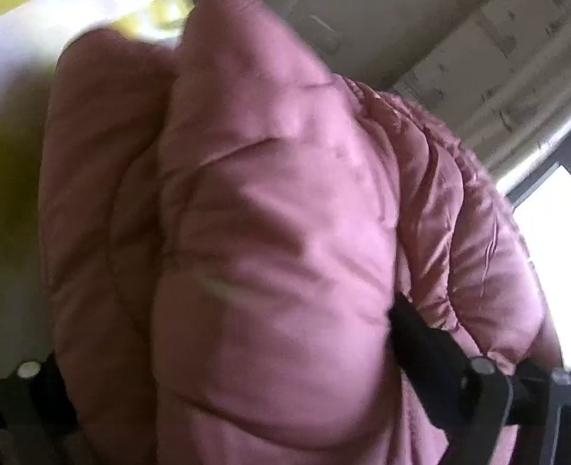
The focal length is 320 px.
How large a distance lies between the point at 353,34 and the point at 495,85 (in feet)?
1.90

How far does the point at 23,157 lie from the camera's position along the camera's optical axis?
4.37 inches

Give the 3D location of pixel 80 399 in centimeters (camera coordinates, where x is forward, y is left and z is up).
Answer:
(6.5, 5.2, -4.6)

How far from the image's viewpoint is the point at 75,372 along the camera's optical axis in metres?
0.07

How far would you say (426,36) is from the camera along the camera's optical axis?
108.6 centimetres

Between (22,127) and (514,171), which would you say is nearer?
(22,127)

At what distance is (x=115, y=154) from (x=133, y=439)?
0.271 feet

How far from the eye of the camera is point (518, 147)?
0.68 m

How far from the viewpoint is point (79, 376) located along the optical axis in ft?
0.22

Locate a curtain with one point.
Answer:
(532, 40)

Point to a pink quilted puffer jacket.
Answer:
[256, 260]

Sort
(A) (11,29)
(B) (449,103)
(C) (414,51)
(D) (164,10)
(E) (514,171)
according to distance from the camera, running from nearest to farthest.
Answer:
1. (A) (11,29)
2. (D) (164,10)
3. (E) (514,171)
4. (B) (449,103)
5. (C) (414,51)

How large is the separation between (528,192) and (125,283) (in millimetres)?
1398

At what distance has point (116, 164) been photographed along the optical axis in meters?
0.09

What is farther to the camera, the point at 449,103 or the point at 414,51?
the point at 414,51

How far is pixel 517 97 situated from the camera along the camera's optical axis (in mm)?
733

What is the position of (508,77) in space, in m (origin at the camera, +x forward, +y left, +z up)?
(0.761, -0.728, 0.469)

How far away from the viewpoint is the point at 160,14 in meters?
0.30

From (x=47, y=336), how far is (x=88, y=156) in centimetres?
7.3
